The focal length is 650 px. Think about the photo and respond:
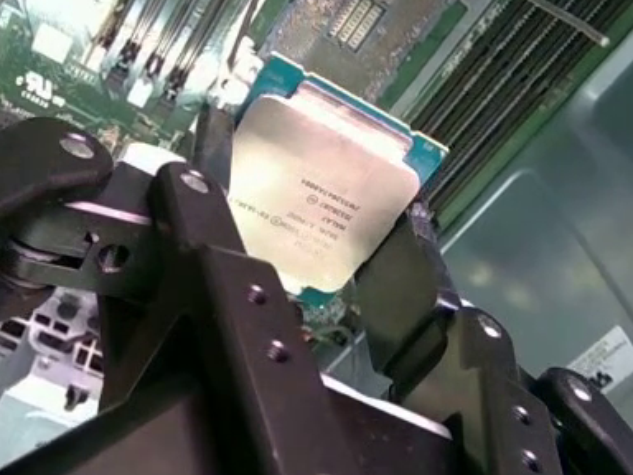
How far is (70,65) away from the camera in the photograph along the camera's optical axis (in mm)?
248

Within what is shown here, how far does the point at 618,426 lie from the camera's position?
0.11m

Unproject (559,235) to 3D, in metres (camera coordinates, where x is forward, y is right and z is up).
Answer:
(0.243, 0.087, 0.001)

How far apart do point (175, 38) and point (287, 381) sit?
7.83 inches

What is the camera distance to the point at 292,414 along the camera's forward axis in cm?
7.0

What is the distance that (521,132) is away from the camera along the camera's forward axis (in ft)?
0.91

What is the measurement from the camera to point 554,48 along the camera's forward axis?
0.26 m

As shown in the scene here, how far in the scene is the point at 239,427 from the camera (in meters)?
0.07

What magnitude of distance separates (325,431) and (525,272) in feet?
0.64

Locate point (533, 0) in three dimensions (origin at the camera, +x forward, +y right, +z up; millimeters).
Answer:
(246, 79, 87)

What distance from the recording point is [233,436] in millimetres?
68

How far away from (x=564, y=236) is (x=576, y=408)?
139 mm

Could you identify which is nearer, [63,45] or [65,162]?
[65,162]

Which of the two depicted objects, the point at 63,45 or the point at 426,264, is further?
the point at 63,45

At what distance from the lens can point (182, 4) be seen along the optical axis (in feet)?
0.78

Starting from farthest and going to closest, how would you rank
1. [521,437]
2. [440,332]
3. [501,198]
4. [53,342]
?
[53,342] > [501,198] > [440,332] > [521,437]

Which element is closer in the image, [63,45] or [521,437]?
[521,437]

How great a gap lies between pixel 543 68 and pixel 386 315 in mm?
161

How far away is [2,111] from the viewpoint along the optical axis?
0.26 m

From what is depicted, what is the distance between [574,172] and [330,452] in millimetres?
212

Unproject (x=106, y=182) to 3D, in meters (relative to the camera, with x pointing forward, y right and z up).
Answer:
(0.105, -0.035, 0.009)

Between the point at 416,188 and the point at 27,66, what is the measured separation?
178 millimetres

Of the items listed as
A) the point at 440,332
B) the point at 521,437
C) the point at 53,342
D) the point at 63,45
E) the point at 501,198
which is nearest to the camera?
the point at 521,437
